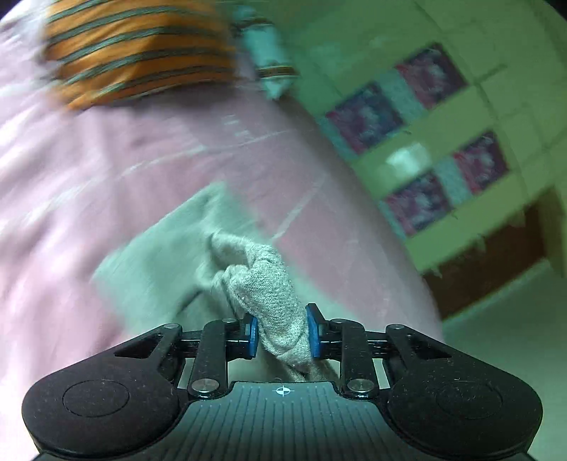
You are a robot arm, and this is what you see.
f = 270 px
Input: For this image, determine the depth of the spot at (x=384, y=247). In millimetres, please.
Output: It's roughly 806 mm from the lens.
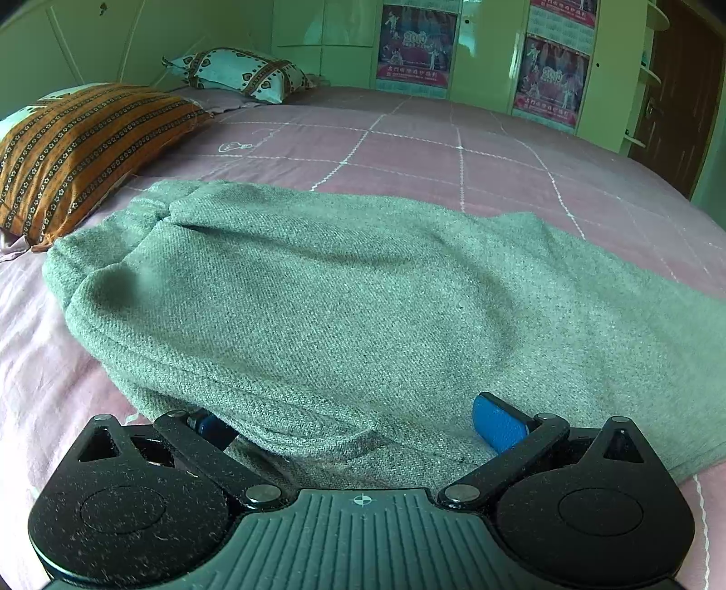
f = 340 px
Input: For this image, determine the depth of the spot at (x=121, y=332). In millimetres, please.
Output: It's roughly 118 mm from the lens.
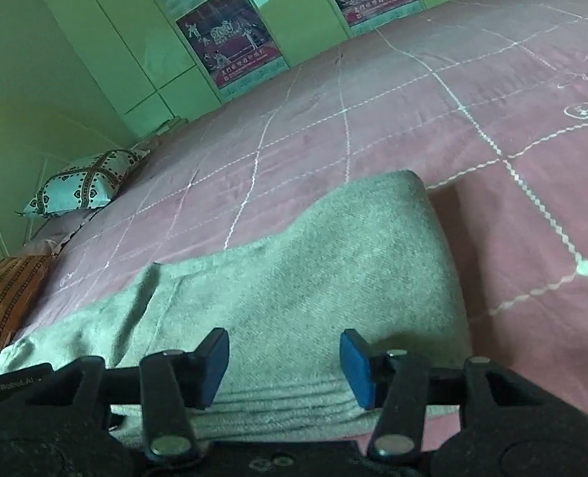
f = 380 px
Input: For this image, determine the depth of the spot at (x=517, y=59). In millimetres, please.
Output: It's roughly 402 mm from the lens.
